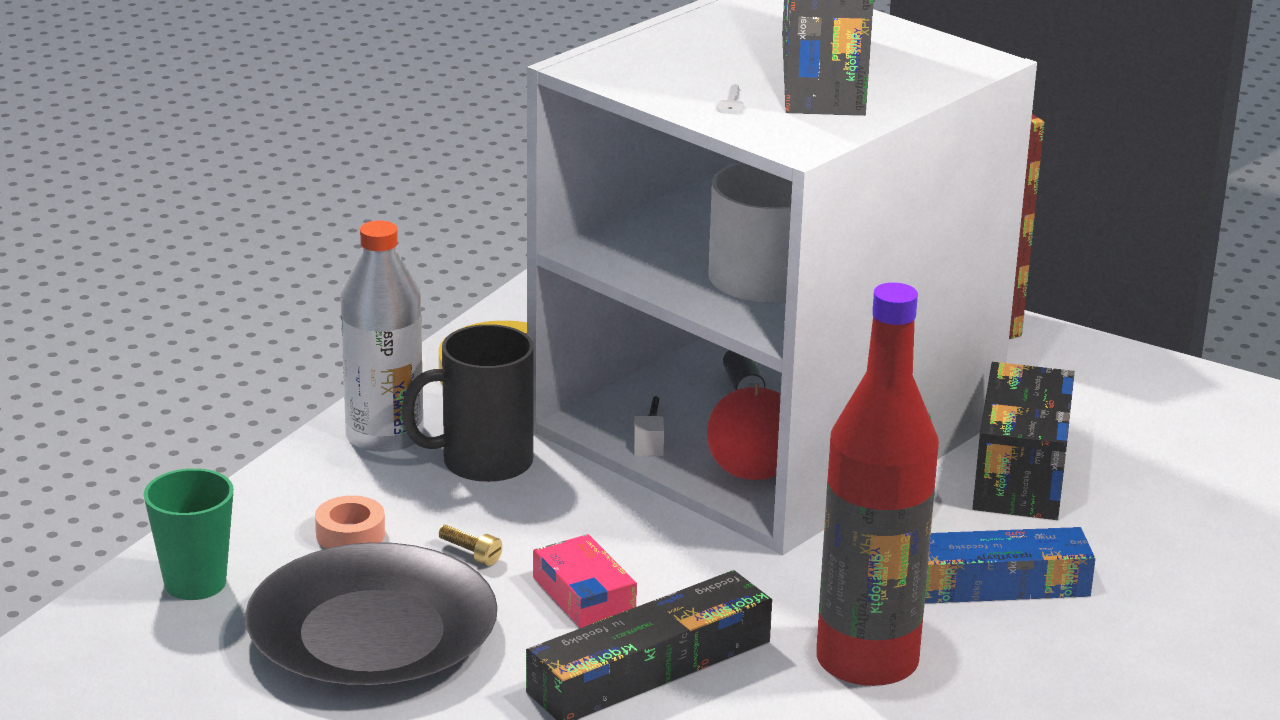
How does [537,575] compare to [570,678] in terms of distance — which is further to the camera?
[537,575]

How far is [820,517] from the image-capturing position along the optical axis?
2.065m

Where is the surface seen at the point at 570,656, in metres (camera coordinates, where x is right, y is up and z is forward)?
(-0.049, -0.210, 1.849)

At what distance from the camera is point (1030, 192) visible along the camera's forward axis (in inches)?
90.35

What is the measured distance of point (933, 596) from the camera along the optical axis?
1.984 metres

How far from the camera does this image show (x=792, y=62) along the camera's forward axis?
1.956 meters

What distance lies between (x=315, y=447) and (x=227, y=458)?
4.992 ft

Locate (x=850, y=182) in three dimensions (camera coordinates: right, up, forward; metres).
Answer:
(0.156, 0.131, 1.933)

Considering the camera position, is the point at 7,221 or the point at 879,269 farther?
the point at 7,221

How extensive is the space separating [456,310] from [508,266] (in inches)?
6.75

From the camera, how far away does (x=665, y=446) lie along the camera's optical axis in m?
2.163

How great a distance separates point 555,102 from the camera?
81.44 inches

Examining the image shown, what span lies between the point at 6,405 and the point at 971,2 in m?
1.496

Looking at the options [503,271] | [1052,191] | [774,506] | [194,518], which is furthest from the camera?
[503,271]

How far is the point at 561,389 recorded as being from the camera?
2.203m

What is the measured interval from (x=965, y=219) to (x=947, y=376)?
141 millimetres

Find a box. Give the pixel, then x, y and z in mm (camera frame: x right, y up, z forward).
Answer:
(1023, 441), at (303, -64, 2067)

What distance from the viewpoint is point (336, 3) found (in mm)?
5195
